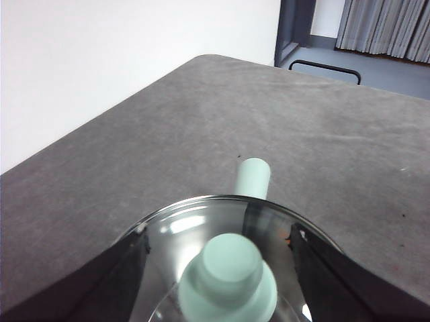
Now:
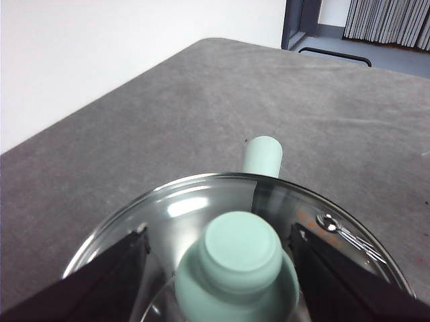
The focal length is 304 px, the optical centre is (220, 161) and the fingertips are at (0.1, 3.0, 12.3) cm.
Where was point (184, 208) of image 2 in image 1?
[184, 225]
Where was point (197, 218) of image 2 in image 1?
[195, 234]
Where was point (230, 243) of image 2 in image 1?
[223, 260]
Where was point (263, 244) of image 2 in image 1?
[249, 260]
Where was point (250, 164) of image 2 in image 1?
[242, 185]
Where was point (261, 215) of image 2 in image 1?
[250, 233]
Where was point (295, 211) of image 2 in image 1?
[281, 228]
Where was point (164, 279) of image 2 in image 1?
[166, 288]
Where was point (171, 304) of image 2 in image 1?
[174, 311]
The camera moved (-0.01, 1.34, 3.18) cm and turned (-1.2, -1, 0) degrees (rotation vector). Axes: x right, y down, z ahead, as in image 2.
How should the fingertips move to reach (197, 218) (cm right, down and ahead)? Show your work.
Same point in image 1: (195, 234)
Lens distortion: small
Corrected for the turn = (195, 234) rotated by (1.2, 1, 0) degrees = (200, 227)
Disparity in y = 227 − 218 = 9 px, too small to triangulate
Estimated depth ≈ 19.1 cm
Right of the camera = (x − centre x) × depth ÷ focal length = (197 − 220) × 19.1 ÷ 304 = -1.4 cm
Down from the camera = (y − centre y) × depth ÷ focal length = (218 − 161) × 19.1 ÷ 304 = 3.6 cm
From the fingertips = (right, down, depth) − fingertips = (-1.4, 3.6, 19.1) − (0.1, 3.0, 12.3) = (-1.5, 0.6, 6.8) cm
Is that point where the fingertips would close? no
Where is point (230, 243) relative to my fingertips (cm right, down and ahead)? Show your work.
Same point in image 1: (223, 260)
Lens distortion: small
Corrected for the turn = (223, 260) rotated by (1.2, 1, 0) degrees = (228, 253)
Disparity in y = 253 − 243 = 10 px
Pixels from centre = 253 − 161 = 92 px
Depth = (focal length × move down − pixels from centre × move ahead) ÷ disparity = (304 × 1.34 − 92 × 3.18) ÷ 10 = (407.36 − 292.56) ÷ 10 = 114.8 ÷ 10 = 11.5 cm
Right of the camera = (x − centre x) × depth ÷ focal length = (230 − 220) × 11.5 ÷ 304 = 0.4 cm
Down from the camera = (y − centre y) × depth ÷ focal length = (243 − 161) × 11.5 ÷ 304 = 3.1 cm
From the fingertips = (right, down, depth) − fingertips = (0.4, 3.1, 11.5) − (0.1, 3.0, 12.3) = (0.3, 0.1, -0.8) cm
Is that point where the fingertips would close? yes
